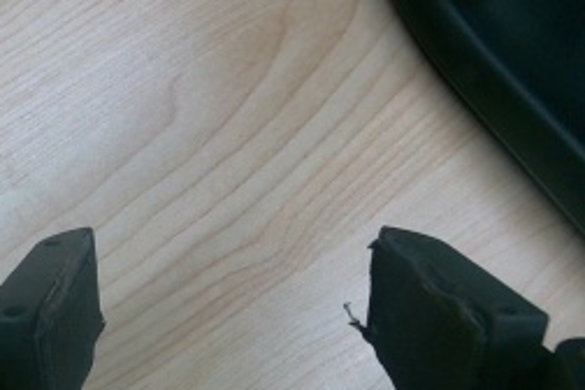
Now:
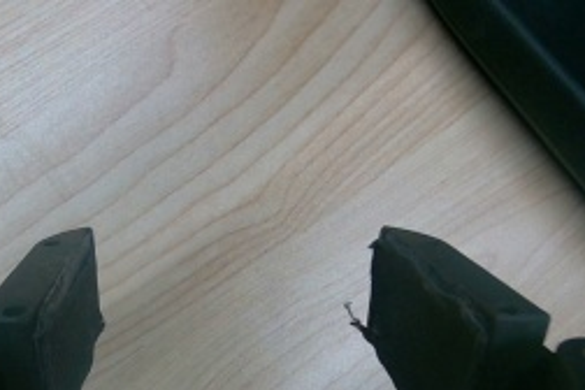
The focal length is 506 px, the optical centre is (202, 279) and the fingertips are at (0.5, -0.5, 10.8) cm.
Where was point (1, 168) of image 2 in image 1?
[12, 215]
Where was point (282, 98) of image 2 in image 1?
[280, 141]
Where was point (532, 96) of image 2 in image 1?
[521, 135]
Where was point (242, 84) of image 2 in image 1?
[241, 129]
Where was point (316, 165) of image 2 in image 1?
[315, 205]
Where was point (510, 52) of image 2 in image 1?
[499, 94]
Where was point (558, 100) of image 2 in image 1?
[546, 140]
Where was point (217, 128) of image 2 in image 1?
[217, 172]
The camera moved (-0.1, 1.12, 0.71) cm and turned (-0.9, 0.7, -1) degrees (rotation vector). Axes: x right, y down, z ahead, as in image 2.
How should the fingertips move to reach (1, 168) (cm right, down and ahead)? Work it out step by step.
In image 1: (12, 215)
Lens distortion: small
Corrected for the turn = (12, 215) rotated by (0.9, -0.7, 1) degrees = (6, 203)
Parallax in y = 203 − 168 = 35 px
Pixels from centre = 203 − 279 = -76 px
Depth = (focal length × move down − pixels from centre × move ahead) / parallax = (506 × 1.12 − (-76) × 0.71) / 35 = (566.72 − (-53.96)) / 35 = 620.68 / 35 = 17.7 cm
Right of the camera = (x − centre x) × depth / focal length = (1 − 202) × 17.7 / 506 = -7.0 cm
Down from the camera = (y − centre y) × depth / focal length = (168 − 279) × 17.7 / 506 = -3.9 cm
From the fingertips = (right, down, depth) − fingertips = (-7.0, -3.9, 17.7) − (0.5, -0.5, 10.8) = (-7.5, -3.4, 6.9) cm
Between the fingers? no
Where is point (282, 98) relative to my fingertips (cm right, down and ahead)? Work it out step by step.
In image 1: (280, 141)
Lens distortion: small
Corrected for the turn = (280, 141) rotated by (0.9, -0.7, 1) degrees = (276, 134)
Parallax in y = 134 − 98 = 36 px
Pixels from centre = 134 − 279 = -145 px
Depth = (focal length × move down − pixels from centre × move ahead) / parallax = (506 × 1.12 − (-145) × 0.71) / 36 = (566.72 − (-102.95)) / 36 = 669.67 / 36 = 18.6 cm
Right of the camera = (x − centre x) × depth / focal length = (282 − 202) × 18.6 / 506 = 2.9 cm
Down from the camera = (y − centre y) × depth / focal length = (98 − 279) × 18.6 / 506 = -6.7 cm
From the fingertips = (right, down, depth) − fingertips = (2.9, -6.7, 18.6) − (0.5, -0.5, 10.8) = (2.4, -6.2, 7.8) cm
Between the fingers? no
